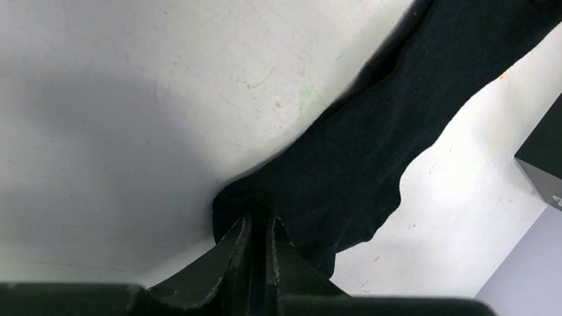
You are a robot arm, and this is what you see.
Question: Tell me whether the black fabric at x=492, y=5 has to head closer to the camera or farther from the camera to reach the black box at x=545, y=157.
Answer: farther

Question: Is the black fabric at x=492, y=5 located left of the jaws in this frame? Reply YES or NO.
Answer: NO.

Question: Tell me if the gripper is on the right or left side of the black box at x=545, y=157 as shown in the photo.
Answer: left

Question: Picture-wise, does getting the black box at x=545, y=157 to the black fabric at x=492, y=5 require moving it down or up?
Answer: up

